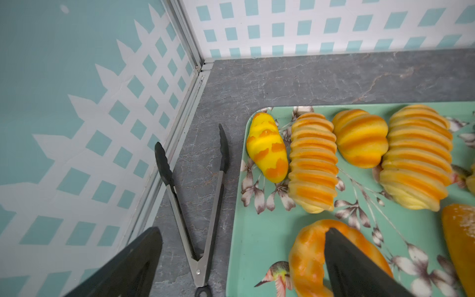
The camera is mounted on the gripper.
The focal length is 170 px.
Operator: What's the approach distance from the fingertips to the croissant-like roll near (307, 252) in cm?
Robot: approximately 6.0 cm
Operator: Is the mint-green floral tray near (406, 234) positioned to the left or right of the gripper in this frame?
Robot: right
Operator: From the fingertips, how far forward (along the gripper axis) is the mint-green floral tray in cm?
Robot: approximately 7.2 cm
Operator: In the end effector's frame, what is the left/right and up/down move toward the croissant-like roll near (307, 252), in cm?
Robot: right 8.1 cm, down 10.8 cm
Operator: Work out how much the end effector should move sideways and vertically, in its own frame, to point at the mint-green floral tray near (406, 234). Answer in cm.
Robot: right 20.5 cm, down 9.7 cm
